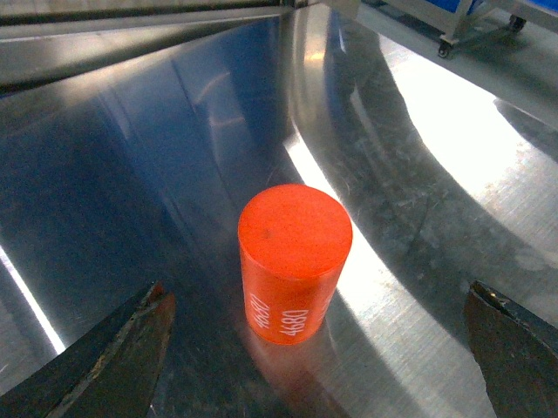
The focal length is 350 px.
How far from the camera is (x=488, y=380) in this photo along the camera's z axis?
0.297 ft

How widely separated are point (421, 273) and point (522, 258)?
0.076m

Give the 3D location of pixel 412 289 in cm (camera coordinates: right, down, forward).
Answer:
(7.9, 4.7, 22.2)

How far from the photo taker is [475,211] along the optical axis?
0.875 feet

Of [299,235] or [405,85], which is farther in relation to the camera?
[405,85]

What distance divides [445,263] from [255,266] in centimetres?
15.7

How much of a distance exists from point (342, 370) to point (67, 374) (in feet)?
0.496

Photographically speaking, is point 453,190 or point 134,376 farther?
point 453,190

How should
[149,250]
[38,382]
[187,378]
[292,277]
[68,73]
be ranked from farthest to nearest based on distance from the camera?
[68,73], [149,250], [187,378], [292,277], [38,382]

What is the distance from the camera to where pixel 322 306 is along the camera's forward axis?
162 mm

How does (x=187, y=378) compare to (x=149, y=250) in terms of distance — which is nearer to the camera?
(x=187, y=378)

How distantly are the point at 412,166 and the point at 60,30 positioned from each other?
357 mm

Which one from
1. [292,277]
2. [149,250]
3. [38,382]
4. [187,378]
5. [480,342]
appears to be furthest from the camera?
[149,250]

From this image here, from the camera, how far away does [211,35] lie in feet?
1.378

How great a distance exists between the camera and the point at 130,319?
0.259 ft

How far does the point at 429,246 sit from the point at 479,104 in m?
0.205

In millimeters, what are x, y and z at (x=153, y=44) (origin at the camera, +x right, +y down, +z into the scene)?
(-152, -195, 391)

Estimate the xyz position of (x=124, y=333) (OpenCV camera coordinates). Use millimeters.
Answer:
(-36, 26, 75)

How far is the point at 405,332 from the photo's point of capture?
0.204 m

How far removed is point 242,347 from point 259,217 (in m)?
0.086

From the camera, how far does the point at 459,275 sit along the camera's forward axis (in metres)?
0.230

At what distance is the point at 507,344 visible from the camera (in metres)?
0.081

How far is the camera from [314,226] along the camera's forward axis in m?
0.143
